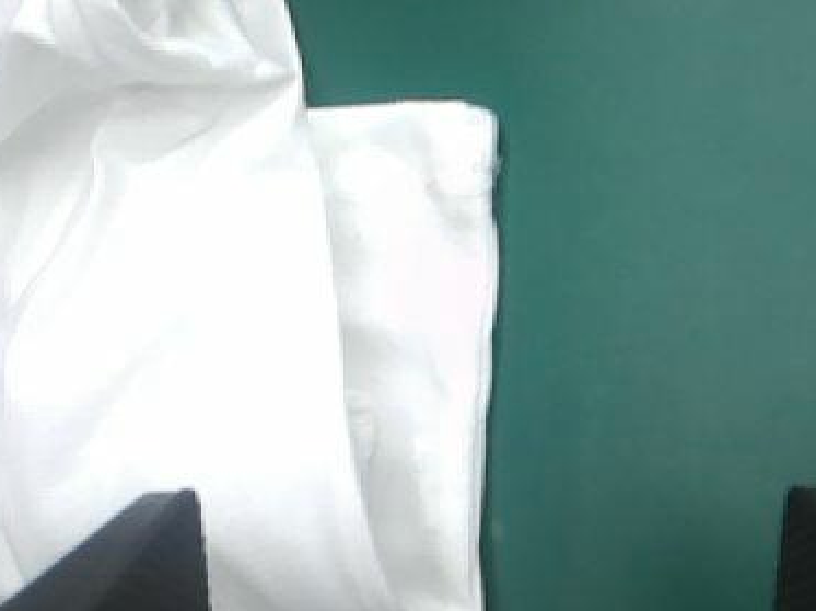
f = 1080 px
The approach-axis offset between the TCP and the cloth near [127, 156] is 20.3 centimetres.
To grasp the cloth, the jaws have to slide left.
